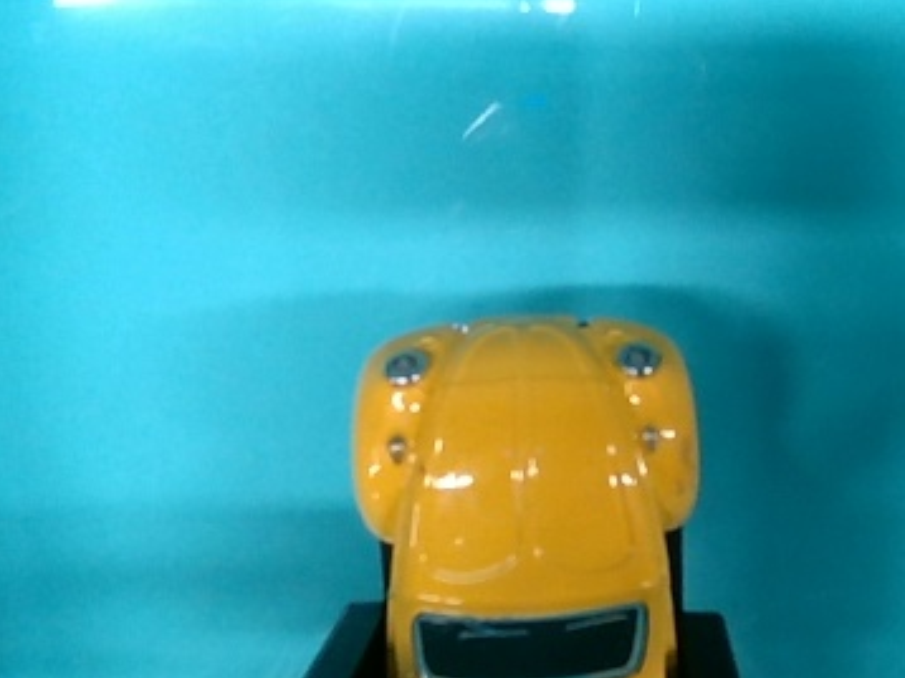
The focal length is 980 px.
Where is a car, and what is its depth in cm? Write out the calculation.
Location: (527, 443)
Edge pixels: (388, 619), (673, 619)
Apparent span = 673 - 388 = 285 px
Real span: about 3.8 cm
Depth = focal length * real span / apparent span = 980 * 3.8 / 285 = 13.1 cm
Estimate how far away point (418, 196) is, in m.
0.179
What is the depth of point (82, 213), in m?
0.178
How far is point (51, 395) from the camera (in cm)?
18.7
